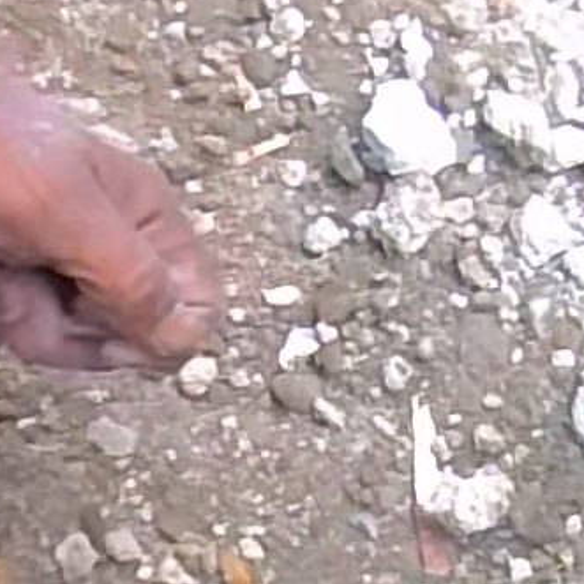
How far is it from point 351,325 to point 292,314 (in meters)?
0.03

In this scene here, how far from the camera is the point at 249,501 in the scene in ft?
1.70

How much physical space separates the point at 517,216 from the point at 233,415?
18.2 centimetres

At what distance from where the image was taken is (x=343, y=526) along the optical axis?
1.668ft

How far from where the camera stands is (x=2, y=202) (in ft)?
1.02

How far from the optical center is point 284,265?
0.56 m

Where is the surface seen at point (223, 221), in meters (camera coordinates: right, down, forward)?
(-0.036, -0.037, 0.578)

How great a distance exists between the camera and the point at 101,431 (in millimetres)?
536

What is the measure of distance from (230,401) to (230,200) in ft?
0.38

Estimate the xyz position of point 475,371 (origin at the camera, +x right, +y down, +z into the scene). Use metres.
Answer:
(0.094, 0.040, 0.523)

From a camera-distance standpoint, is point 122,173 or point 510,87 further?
point 510,87

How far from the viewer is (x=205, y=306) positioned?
35.6 cm

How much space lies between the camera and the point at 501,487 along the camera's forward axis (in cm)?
49.1

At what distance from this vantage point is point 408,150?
1.807ft

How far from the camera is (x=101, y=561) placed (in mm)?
513

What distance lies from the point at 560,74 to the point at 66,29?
0.909 feet

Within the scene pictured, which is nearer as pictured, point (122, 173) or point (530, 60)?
point (122, 173)

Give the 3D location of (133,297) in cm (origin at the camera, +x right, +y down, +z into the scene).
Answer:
(-4.7, 0.2, 32.5)

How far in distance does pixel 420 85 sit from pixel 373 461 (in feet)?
0.69

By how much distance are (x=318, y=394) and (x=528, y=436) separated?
0.358ft
